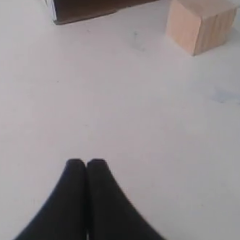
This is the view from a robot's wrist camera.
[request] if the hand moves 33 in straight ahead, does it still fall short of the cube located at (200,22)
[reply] no
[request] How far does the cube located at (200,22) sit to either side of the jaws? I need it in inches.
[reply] 5.9 in right
